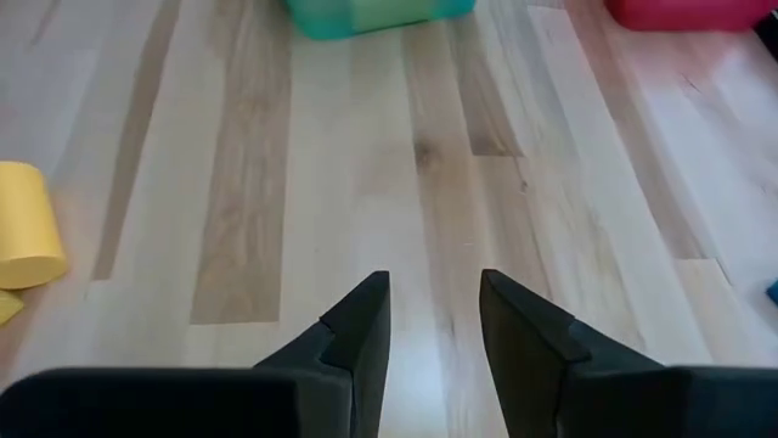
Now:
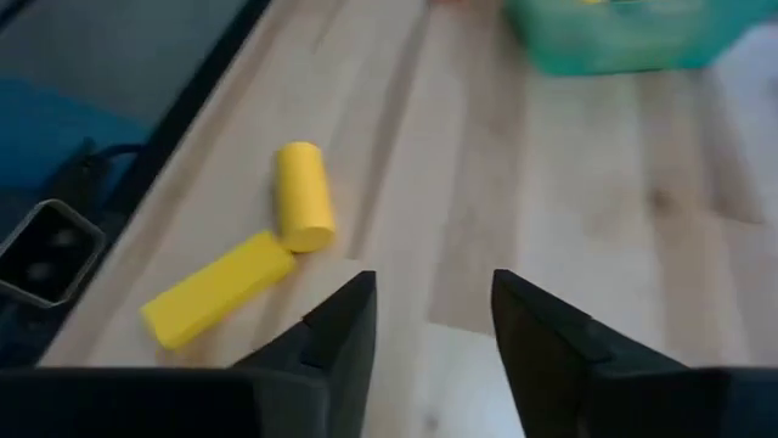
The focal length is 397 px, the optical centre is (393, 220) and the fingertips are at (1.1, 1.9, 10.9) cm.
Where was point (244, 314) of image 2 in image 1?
out of view
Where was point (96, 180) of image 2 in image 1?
out of view
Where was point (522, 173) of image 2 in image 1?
[287, 149]
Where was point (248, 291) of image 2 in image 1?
out of view
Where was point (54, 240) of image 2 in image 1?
out of view
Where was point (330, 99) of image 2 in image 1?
[60, 104]
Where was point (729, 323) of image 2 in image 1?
[487, 251]
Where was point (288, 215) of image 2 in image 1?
out of view
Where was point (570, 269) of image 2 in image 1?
[341, 237]
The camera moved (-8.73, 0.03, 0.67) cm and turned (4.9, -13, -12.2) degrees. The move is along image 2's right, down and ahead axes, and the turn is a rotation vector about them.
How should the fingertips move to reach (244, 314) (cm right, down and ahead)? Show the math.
Match in image 1: out of view, so can't triangulate
Depth by eye ≈ 21.2 cm
Right of the camera = (x - centre x) · depth / focal length = (244 - 393) · 21.2 / 397 = -8.0 cm
Down from the camera = (y - centre y) · depth / focal length = (314 - 220) · 21.2 / 397 = 5.0 cm
Offset = (right, down, depth) - fingertips = (-8.0, 5.0, 21.2) - (1.1, 1.9, 10.9) = (-9.1, 3.1, 10.3) cm
Between the fingers? no
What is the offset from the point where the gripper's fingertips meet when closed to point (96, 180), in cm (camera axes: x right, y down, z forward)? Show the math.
Match in image 1: out of view, so can't triangulate
Depth by eye ≈ 21.7 cm
Right of the camera ≈ -16.4 cm
Down from the camera ≈ -2.2 cm
Offset = (right, down, depth) - fingertips = (-16.4, -2.2, 21.7) - (1.1, 1.9, 10.9) = (-17.5, -4.1, 10.8) cm
Between the fingers? no
